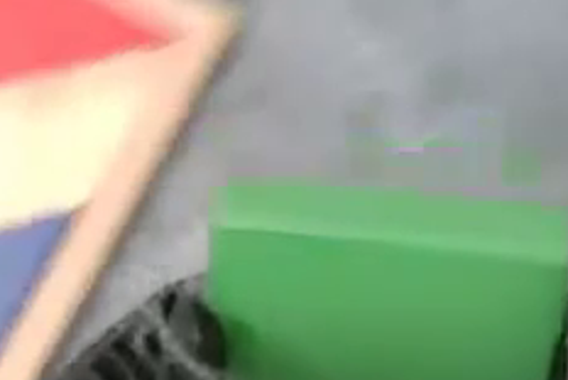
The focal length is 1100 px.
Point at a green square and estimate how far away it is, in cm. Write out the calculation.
Location: (392, 319)
Edge pixels: (227, 329), (548, 363)
Span in the image = sqrt((548 - 227)^2 + (363 - 329)^2) = 323 px
Actual span ≈ 3.5 cm
Distance = focal length * actual span / span in the image = 1100 * 3.5 / 323 = 11.9 cm
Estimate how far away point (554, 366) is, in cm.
12.0
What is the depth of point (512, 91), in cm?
30.3
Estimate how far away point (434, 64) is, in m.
0.300
